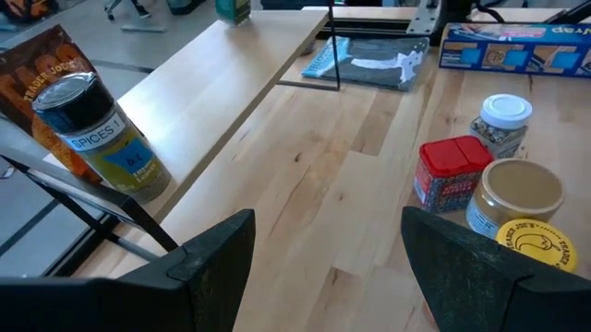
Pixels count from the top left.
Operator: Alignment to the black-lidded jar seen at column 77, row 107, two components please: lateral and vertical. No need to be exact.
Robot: Correction is 6 in to the left and 1 in up.
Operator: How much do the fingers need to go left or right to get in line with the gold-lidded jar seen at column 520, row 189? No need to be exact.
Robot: 7 in to the right.
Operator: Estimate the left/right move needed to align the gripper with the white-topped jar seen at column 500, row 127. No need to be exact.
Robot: 8 in to the right, roughly.
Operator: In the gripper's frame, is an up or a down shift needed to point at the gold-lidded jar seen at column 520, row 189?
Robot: In the gripper's frame, pointing straight at the gold-lidded jar seen at column 520, row 189 requires the gripper to move down.
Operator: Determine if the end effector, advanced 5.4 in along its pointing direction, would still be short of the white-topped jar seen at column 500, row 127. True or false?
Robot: True.
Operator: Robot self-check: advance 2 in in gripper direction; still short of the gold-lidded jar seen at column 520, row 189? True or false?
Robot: True.
